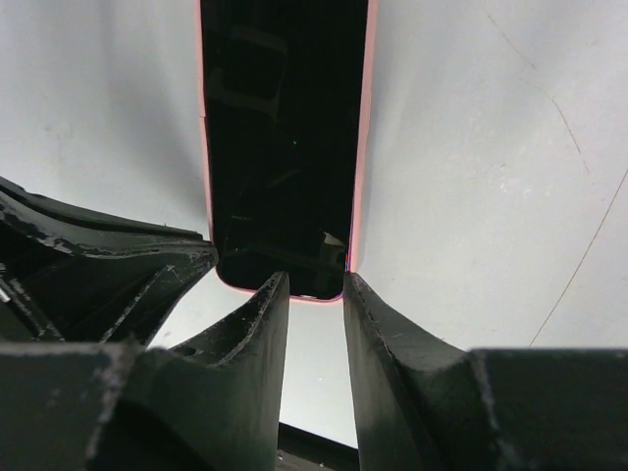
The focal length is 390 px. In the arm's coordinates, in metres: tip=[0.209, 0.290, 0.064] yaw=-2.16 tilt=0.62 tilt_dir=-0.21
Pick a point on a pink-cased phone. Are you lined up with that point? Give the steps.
Pink-cased phone: pixel (206, 132)
Going straight down, the gripper lands at: (335, 234)
Gap right in the image: about -0.062 m
Gap up in the image: about 0.048 m
Image right, in the arm's axes = (cos(yaw), sin(yaw)) = (cos(-2.16), sin(-2.16)) = (-0.556, -0.831)
Image up, in the arm's axes = (-sin(yaw), cos(yaw)) = (0.831, -0.556)
Move = gap right * image right + gap up * image up = -0.062 * (-0.556, -0.831) + 0.048 * (0.831, -0.556) = (0.074, 0.025) m
New position = tip + move = (0.209, 0.290) + (0.074, 0.025) = (0.283, 0.315) m
Distance to move = sqrt(0.074^2 + 0.025^2) = 0.078 m
Lined up (within 0.02 m)? 0.078 >= 0.02, so no
